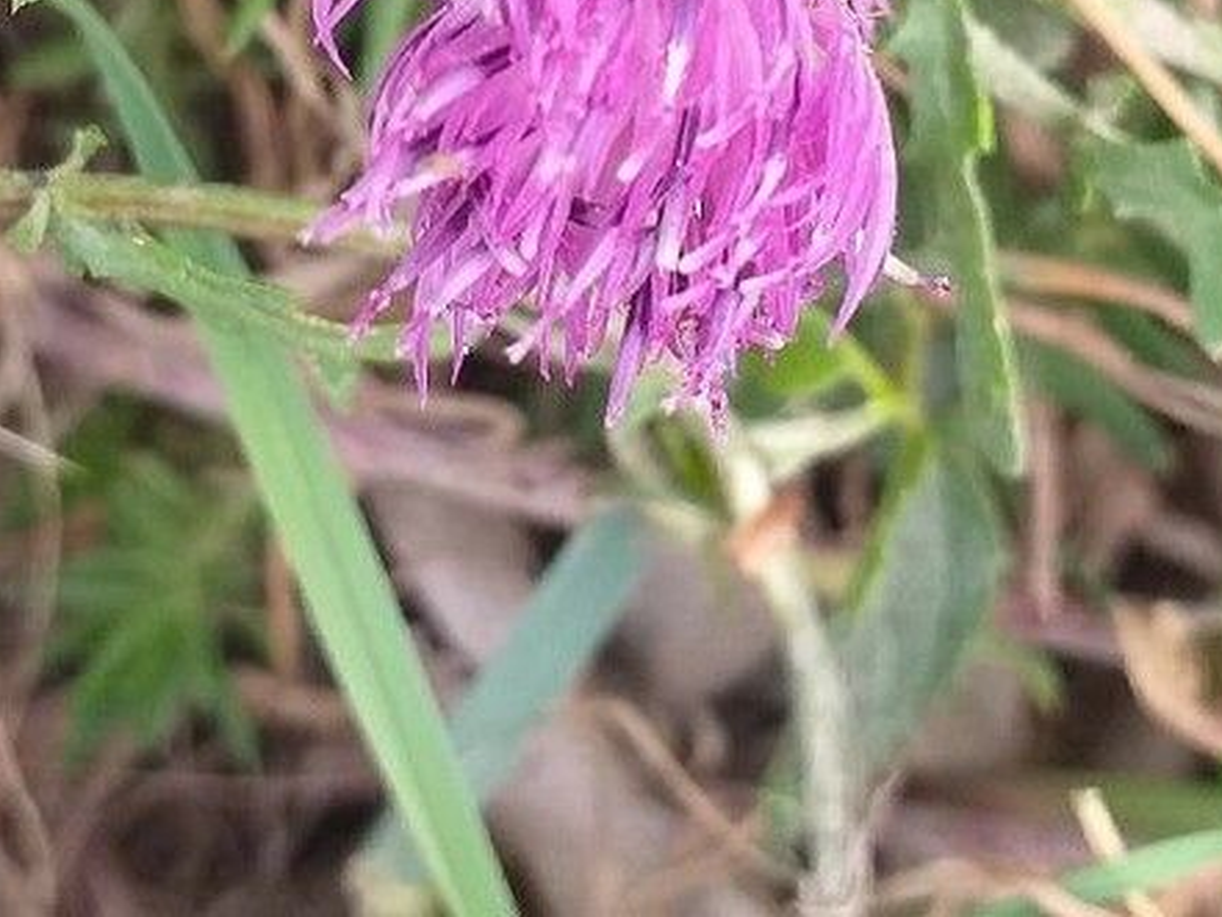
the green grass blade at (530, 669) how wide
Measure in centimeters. 0.5
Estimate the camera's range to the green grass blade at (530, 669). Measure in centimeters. 22.2
